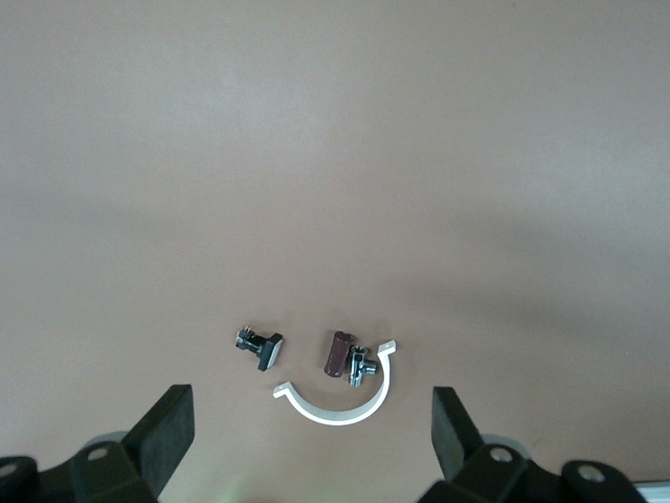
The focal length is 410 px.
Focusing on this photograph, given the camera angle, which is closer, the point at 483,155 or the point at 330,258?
the point at 483,155

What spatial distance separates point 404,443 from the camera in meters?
0.629

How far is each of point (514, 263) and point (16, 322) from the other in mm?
767

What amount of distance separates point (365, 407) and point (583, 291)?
349 mm

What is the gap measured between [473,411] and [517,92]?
1.473 ft

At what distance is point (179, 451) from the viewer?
13.9cm

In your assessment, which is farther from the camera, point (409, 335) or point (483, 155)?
point (409, 335)

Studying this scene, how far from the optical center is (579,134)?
0.507 metres

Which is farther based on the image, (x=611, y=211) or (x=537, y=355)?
(x=537, y=355)

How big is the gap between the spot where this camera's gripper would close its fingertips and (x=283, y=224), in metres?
0.423

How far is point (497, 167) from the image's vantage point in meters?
0.524

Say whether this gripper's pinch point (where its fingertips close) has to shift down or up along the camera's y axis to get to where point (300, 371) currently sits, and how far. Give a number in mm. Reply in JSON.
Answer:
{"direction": "down", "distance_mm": 113}

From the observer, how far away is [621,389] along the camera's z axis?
578 millimetres

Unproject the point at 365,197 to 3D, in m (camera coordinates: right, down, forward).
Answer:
(0.037, -0.079, 0.549)

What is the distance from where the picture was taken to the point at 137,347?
0.633 metres

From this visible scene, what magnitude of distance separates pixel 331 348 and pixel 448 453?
0.462 meters

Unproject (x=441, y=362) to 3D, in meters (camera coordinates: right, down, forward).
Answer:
(0.151, 0.155, 0.593)

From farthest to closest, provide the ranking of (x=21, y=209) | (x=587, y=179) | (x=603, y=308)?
(x=21, y=209)
(x=603, y=308)
(x=587, y=179)

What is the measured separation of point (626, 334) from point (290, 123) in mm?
545

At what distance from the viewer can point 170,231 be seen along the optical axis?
58.5 cm

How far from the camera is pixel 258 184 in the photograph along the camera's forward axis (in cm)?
55.9

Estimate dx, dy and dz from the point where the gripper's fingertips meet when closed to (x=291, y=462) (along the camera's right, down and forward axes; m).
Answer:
(-0.066, 0.273, 0.492)

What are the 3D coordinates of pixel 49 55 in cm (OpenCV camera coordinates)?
(-39.0, -27.1, 54.4)

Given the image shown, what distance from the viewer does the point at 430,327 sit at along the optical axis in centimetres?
58.2

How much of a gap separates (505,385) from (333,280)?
296 millimetres

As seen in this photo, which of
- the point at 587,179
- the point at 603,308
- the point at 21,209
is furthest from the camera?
the point at 21,209

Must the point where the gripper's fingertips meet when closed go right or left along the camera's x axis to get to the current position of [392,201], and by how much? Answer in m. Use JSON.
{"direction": "right", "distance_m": 0.083}
